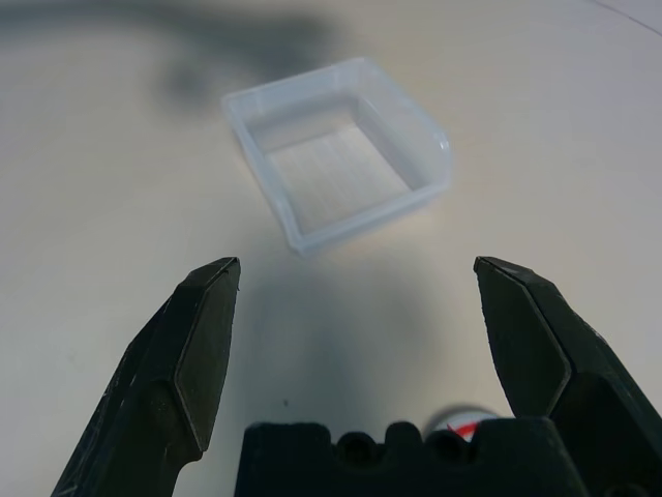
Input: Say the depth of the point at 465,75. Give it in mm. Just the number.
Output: 342
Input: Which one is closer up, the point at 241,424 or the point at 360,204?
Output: point at 241,424
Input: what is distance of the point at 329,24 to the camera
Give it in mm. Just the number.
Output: 391
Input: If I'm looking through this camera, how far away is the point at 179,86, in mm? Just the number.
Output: 332
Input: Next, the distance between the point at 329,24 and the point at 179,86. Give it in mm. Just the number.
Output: 160
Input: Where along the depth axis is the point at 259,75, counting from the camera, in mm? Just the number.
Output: 341
